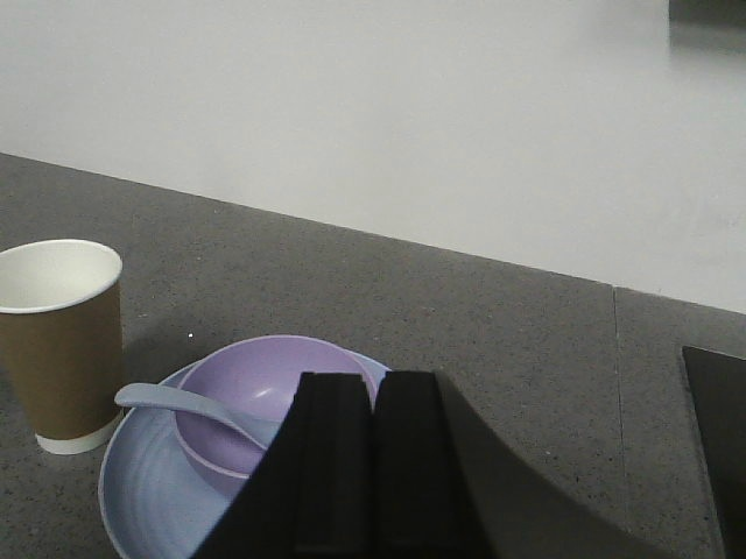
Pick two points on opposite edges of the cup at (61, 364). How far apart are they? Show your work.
Actual size ~ 14.6 cm
Opposite edges: (61, 239), (61, 453)
Size in pixels = 453 - 239 = 214 px
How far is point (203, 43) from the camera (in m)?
0.704
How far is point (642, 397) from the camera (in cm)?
49.6
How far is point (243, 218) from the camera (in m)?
0.747
